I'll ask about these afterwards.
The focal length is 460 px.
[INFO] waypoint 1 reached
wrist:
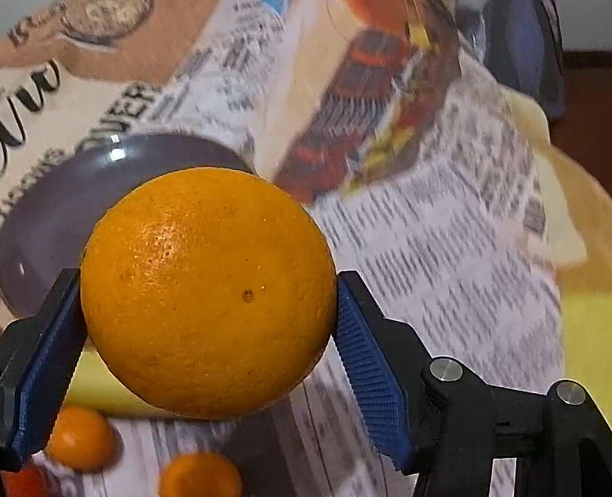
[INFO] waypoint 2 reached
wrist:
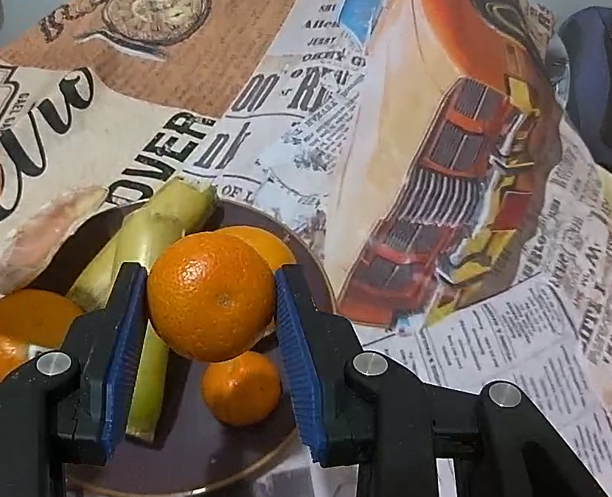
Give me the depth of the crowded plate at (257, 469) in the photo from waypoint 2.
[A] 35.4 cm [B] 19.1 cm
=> [B] 19.1 cm
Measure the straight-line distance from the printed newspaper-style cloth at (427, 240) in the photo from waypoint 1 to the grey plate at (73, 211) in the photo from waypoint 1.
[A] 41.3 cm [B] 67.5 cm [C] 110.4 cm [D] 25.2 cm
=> [D] 25.2 cm
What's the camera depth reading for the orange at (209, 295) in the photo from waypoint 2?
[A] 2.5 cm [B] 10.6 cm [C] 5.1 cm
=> [B] 10.6 cm
